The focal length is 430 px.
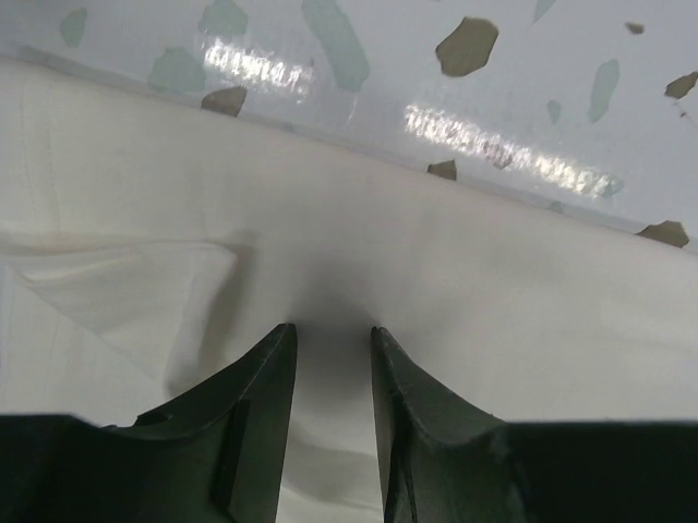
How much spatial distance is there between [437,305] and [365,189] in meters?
0.048

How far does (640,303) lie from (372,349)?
96 mm

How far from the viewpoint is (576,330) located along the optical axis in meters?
0.151

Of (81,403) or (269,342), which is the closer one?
(269,342)

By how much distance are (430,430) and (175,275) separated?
109mm

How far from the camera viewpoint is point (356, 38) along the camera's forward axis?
12.4 centimetres

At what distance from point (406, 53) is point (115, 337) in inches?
5.42

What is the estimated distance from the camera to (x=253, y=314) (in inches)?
5.88

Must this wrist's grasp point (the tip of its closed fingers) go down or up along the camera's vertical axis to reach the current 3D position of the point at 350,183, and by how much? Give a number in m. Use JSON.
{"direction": "up", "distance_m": 0.050}

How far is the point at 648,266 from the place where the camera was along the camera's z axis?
0.471ft

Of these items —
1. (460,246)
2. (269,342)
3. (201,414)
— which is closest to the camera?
(201,414)

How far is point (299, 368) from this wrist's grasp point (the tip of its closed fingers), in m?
0.020

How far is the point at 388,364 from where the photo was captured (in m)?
0.105

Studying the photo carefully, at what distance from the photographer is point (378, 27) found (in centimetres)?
12.3

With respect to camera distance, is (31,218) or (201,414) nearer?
(201,414)

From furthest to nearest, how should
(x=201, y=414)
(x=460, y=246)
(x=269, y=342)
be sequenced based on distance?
(x=460, y=246) > (x=269, y=342) > (x=201, y=414)

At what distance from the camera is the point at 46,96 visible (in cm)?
12.9

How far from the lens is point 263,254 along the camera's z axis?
0.143m

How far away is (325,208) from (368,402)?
0.245ft

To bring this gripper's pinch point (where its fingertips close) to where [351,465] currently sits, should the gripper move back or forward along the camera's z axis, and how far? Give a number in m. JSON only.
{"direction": "forward", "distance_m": 0.021}

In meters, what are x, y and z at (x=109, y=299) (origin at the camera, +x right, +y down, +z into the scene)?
(-0.085, 0.012, 0.145)

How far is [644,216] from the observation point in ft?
0.455

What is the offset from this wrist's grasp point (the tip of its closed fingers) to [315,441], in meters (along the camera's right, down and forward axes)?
(-0.008, 0.045, 0.017)

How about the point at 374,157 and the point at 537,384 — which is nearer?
the point at 374,157

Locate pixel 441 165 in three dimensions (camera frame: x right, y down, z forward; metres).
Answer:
(0.027, -0.032, 0.135)

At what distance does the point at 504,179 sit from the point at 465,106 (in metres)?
0.026

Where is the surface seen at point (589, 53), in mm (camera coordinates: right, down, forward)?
(69, -63, 125)
